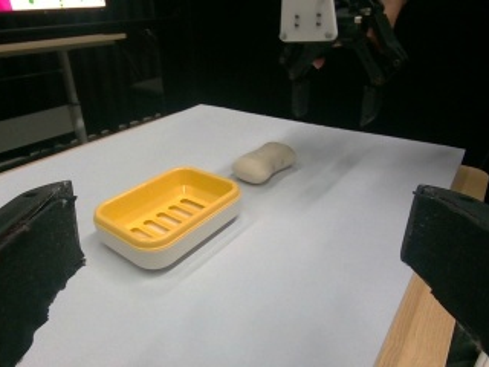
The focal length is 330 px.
- With the gripper opened to 0.06 m, will the yellow soap dish fit between the fingers?
- No
- Identify the one closer to the camera: the soap bar seen at <260, 164> or the yellow soap dish. Tell me briefly.
- Looks like the yellow soap dish.
